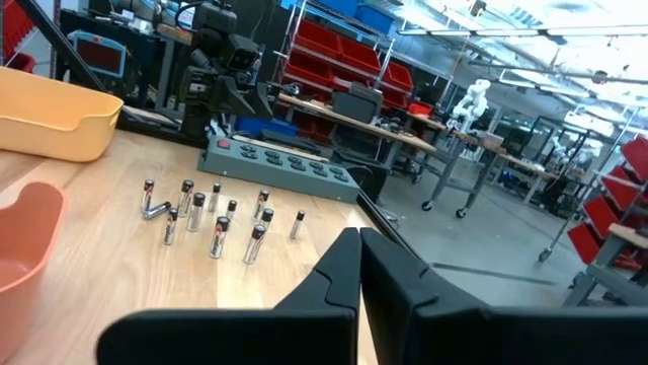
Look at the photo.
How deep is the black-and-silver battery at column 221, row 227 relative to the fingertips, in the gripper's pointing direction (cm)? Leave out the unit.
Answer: 23.8
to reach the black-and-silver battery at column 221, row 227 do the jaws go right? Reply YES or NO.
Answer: NO
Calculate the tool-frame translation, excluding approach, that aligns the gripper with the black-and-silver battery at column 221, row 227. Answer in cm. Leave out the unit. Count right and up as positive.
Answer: (-13.1, -12.2)
